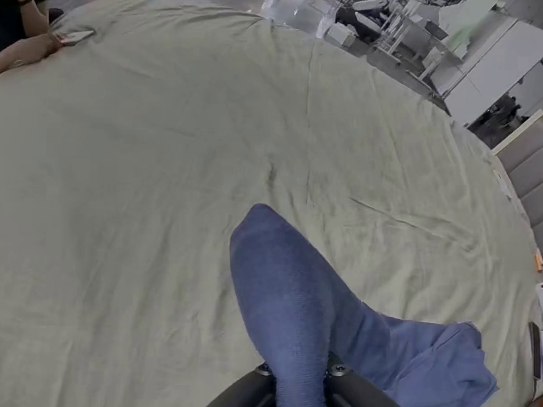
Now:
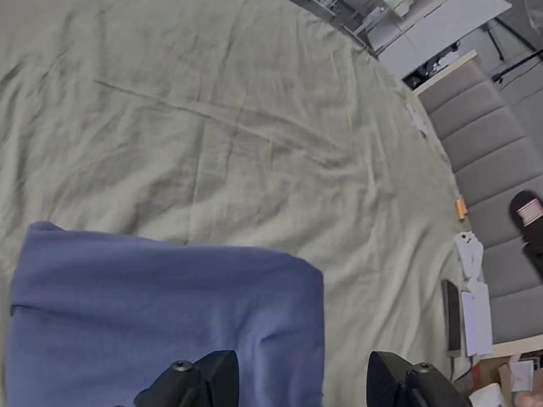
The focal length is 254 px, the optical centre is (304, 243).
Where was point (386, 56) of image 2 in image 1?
[452, 99]
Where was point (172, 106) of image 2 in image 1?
[395, 219]
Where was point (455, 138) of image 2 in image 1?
[531, 196]
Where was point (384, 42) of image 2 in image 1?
[448, 86]
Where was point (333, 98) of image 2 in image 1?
[458, 188]
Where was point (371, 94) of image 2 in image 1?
[473, 172]
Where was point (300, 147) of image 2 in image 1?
[454, 239]
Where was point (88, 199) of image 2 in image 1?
[379, 290]
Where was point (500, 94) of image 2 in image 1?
out of view
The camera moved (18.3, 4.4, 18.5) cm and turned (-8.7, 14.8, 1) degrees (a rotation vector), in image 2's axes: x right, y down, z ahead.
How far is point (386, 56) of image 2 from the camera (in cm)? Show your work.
Same point in image 1: (452, 99)
Lens distortion: too large to triangulate
Estimated depth ≈ 254.7 cm
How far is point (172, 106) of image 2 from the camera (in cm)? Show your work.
Same point in image 1: (395, 219)
Lens distortion: too large to triangulate
Estimated depth ≈ 22.4 cm
